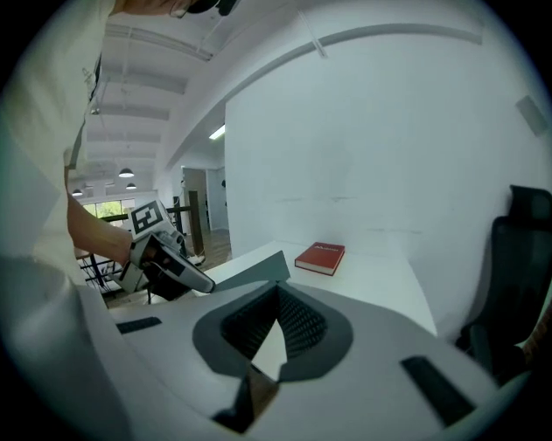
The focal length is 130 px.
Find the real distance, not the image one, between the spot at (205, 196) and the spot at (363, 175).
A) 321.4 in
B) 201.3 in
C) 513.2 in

B)

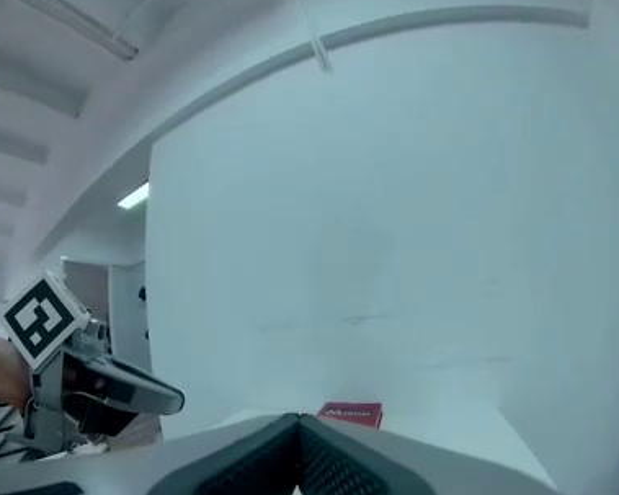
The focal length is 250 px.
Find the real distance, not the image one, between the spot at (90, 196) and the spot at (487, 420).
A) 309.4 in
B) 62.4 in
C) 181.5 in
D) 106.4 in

D)

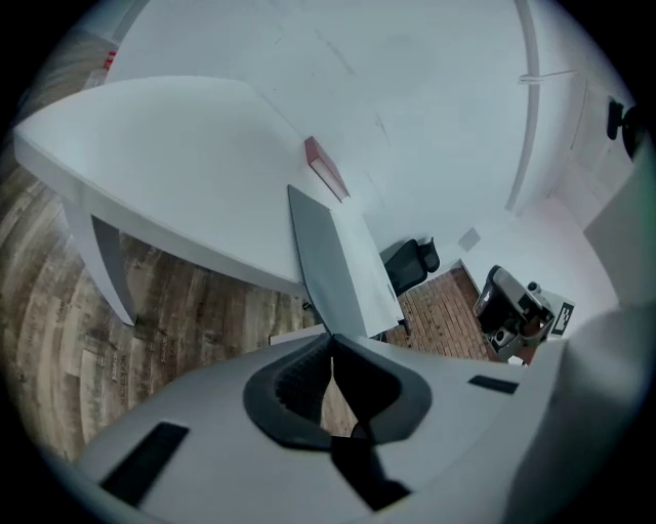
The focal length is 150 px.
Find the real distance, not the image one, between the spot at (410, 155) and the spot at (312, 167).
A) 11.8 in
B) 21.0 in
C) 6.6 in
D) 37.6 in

B)

